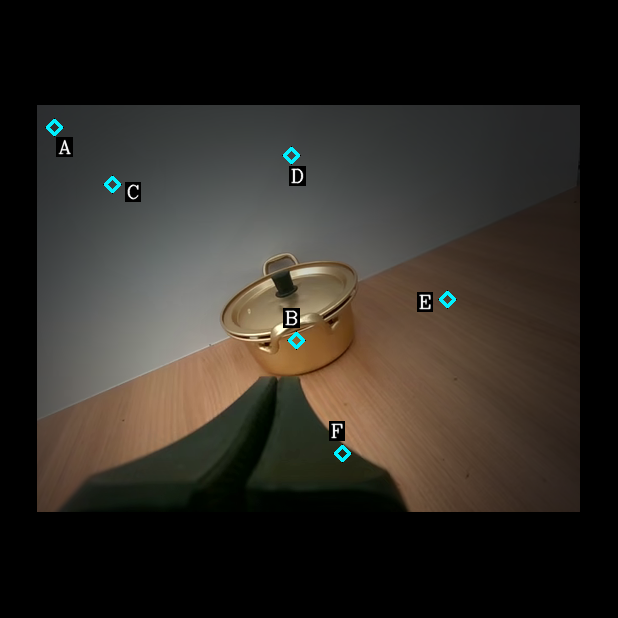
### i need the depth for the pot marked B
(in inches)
13.1 inches

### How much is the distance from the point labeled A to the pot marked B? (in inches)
13.4 inches

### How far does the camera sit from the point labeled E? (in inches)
16.8 inches

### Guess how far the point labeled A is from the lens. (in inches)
13.6 inches

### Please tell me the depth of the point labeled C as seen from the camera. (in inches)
15.1 inches

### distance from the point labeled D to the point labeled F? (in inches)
17.4 inches

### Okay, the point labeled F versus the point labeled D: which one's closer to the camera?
the point labeled F

